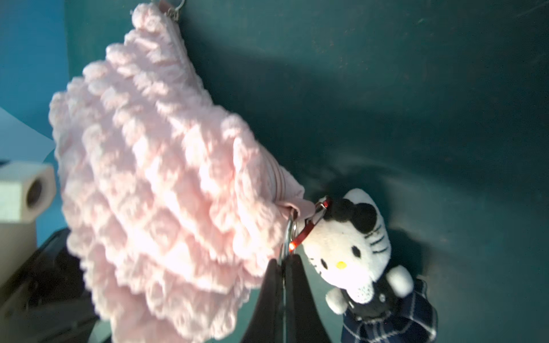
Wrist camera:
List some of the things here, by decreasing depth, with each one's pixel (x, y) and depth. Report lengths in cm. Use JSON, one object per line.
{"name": "red carabiner clip", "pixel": [322, 206], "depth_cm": 13.7}
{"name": "hello kitty plush keychain", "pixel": [348, 243], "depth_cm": 12.5}

